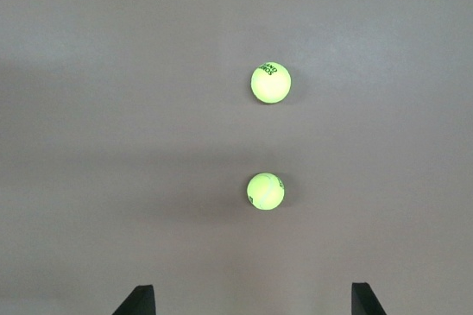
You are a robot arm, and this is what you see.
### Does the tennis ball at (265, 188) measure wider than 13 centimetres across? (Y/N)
N.

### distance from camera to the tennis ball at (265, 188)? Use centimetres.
Roughly 59.3 centimetres from the viewpoint.

